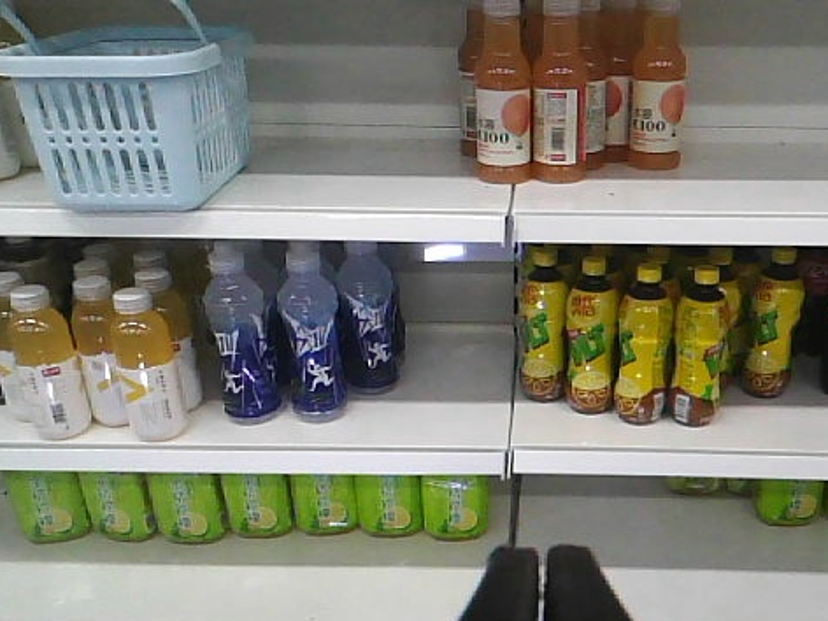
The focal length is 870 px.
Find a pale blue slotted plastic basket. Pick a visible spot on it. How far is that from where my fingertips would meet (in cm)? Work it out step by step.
Where the fingertips would meet: pixel (543, 612), depth ≈ 12.0 cm
Pale blue slotted plastic basket: pixel (135, 109), depth ≈ 83.0 cm
Ahead = object depth - fingertip depth = 83.0 - 12.0 = 71.0 cm
Right of the fingertips ≈ -38.5 cm
Down from the fingertips ≈ -30.2 cm
Straight-line distance = √(ahead² + right² + down²) = √(71.0² + (-38.5)² + (-30.2)²) = 86.2 cm
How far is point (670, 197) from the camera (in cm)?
97.0
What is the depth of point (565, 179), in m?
1.01
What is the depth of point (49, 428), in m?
1.05
